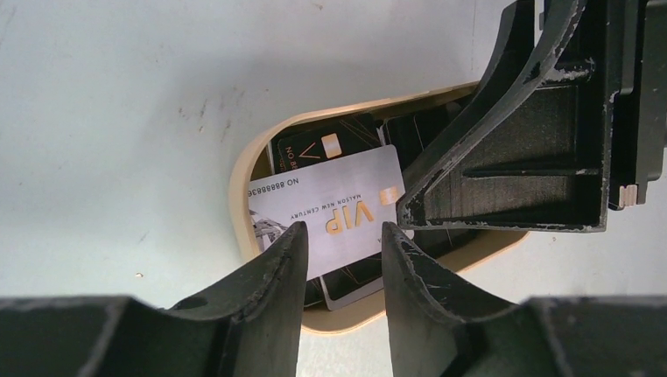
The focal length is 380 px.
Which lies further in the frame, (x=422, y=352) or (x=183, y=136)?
(x=183, y=136)

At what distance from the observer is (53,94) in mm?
160

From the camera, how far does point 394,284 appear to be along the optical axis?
10.1 centimetres

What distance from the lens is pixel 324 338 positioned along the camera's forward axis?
0.217 m

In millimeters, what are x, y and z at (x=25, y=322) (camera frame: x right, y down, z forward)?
(-27, 12, 34)

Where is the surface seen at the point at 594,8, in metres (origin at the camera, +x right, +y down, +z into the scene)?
(0.094, -0.065, 0.130)

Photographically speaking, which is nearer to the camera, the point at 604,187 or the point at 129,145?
the point at 604,187

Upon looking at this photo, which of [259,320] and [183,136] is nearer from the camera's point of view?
[259,320]

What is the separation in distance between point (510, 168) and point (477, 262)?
87 mm

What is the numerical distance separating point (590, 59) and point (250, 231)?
14.9 cm

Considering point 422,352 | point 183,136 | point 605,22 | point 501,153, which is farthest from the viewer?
point 183,136

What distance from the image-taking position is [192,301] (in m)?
0.074

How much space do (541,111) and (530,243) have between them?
7.19 inches

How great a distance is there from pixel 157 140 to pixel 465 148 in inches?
5.46

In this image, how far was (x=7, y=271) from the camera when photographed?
154 millimetres

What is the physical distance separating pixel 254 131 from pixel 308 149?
34mm

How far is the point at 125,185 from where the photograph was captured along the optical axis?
0.172 meters

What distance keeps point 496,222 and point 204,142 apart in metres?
0.140

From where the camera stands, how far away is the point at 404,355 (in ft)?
0.275

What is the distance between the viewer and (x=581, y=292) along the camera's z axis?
0.329m

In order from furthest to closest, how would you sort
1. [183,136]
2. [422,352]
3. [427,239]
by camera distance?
1. [427,239]
2. [183,136]
3. [422,352]

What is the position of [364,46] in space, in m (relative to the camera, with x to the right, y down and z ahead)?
(0.019, -0.086, 0.226)

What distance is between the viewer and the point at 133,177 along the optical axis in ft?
0.569
